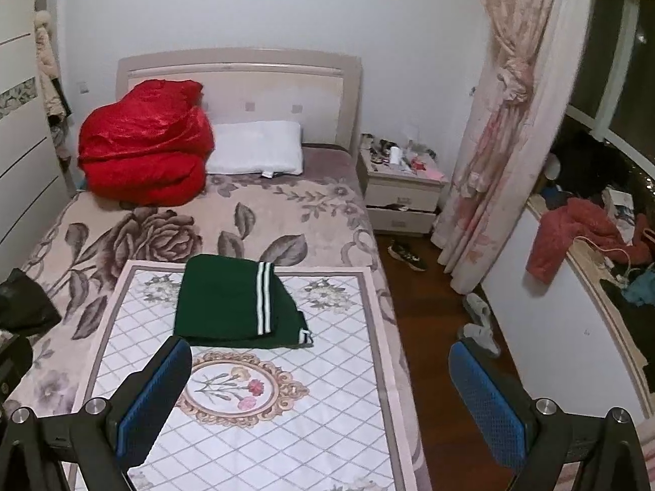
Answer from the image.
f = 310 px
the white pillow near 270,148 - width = 1.5 ft
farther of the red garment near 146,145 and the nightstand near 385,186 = the nightstand
